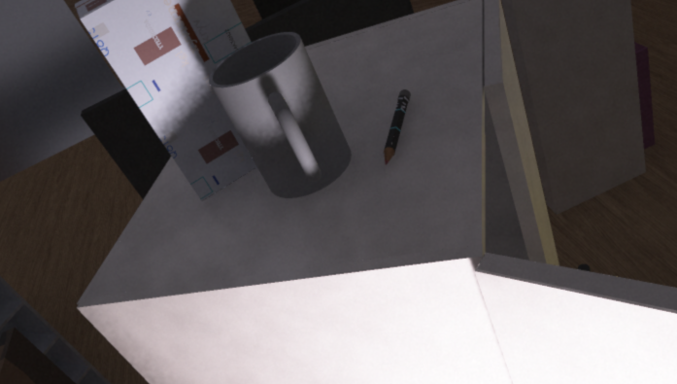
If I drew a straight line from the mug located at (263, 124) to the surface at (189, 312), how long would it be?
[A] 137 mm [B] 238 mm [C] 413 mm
A
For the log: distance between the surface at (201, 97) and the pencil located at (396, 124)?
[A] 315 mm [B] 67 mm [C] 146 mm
C
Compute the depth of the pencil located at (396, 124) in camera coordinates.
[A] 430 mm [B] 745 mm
A
